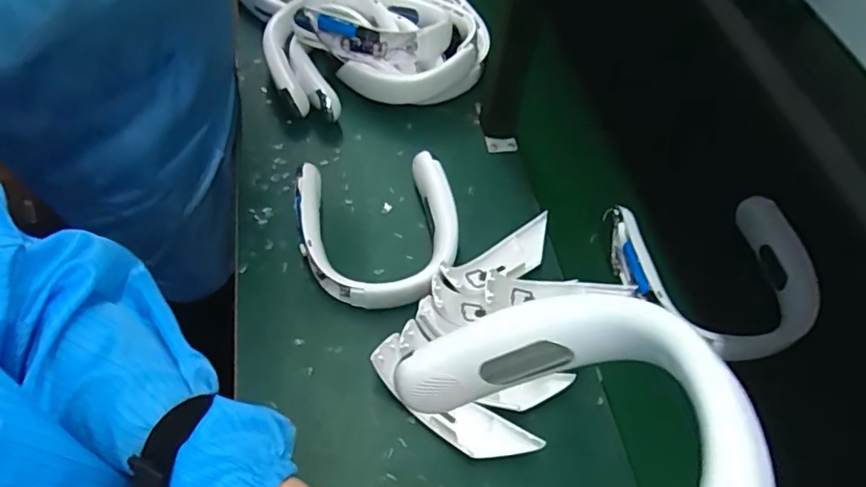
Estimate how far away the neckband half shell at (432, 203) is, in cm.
68.0
